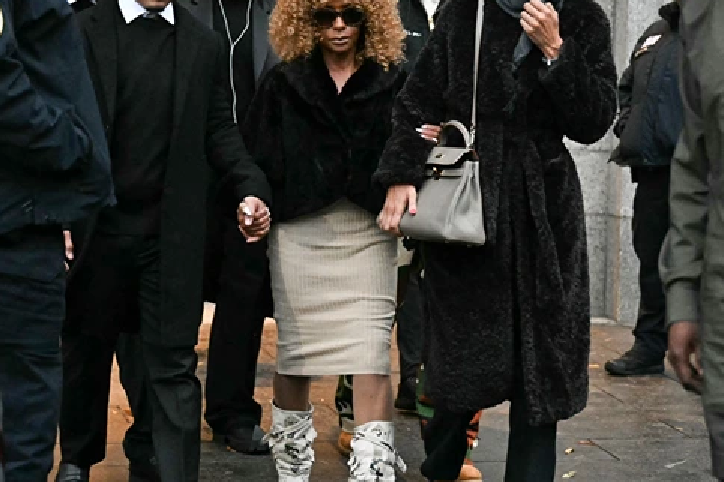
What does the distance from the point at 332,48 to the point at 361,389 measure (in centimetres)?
120

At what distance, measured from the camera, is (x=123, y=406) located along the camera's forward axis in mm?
8332

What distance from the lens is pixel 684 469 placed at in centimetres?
717

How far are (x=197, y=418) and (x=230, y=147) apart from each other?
2.99 feet

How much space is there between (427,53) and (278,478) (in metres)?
1.67

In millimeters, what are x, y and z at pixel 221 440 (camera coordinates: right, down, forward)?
(-588, 836, 7544)

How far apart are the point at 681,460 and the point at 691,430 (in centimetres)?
63

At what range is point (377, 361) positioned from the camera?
6200 millimetres

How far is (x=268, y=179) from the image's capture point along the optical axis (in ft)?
20.7

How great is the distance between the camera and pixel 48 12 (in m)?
4.75

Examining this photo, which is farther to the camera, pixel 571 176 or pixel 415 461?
pixel 415 461

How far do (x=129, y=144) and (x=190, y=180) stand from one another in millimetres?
230

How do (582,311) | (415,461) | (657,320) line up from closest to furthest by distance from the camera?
(582,311) → (415,461) → (657,320)

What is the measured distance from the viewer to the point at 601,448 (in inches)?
297

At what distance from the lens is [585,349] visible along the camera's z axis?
593 centimetres

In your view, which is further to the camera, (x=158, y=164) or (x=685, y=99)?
(x=158, y=164)

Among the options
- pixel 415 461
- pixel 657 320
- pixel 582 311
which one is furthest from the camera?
pixel 657 320

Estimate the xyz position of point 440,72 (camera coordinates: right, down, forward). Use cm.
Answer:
(26, -56, 597)

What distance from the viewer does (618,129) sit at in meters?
9.57

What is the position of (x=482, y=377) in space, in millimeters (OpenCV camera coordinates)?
(387, 438, 5781)

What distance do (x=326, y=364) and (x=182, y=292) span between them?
65 centimetres

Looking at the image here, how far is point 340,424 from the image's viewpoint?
776 cm

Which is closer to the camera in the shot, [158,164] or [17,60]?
[17,60]
